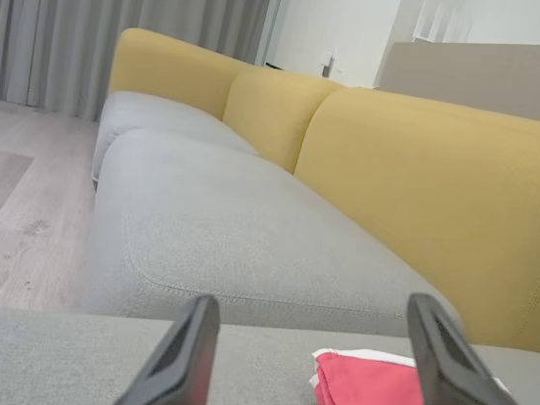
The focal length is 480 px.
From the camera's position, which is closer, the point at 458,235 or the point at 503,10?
the point at 458,235

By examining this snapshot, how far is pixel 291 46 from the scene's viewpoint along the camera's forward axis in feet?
9.70

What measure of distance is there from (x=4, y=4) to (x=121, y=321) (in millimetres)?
3370

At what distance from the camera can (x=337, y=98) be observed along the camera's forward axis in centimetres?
157.2

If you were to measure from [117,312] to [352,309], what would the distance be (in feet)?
1.00

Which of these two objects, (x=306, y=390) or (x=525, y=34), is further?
(x=525, y=34)

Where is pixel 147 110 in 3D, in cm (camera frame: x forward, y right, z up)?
(199.8, -47.8, 35.5)

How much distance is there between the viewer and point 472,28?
1867mm

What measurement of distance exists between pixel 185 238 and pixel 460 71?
1.15 meters

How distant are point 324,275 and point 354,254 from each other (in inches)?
5.20

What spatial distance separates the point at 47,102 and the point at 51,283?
100.17 inches

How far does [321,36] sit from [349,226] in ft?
5.80

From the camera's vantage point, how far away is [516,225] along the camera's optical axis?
75.7cm

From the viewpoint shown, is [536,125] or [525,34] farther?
[525,34]

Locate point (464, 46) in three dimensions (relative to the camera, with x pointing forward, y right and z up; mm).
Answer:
(1489, 593, 473)

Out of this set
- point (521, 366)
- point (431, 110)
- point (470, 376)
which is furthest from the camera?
point (431, 110)

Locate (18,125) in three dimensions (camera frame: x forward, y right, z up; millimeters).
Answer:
(2662, -1304, 389)

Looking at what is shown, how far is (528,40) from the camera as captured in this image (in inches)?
62.35

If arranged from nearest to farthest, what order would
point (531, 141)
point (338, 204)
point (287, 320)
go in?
point (287, 320) < point (531, 141) < point (338, 204)

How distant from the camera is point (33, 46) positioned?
3245mm

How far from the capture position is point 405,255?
0.99 m

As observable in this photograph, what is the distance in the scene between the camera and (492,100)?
1.32m

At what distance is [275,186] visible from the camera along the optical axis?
45.42 inches
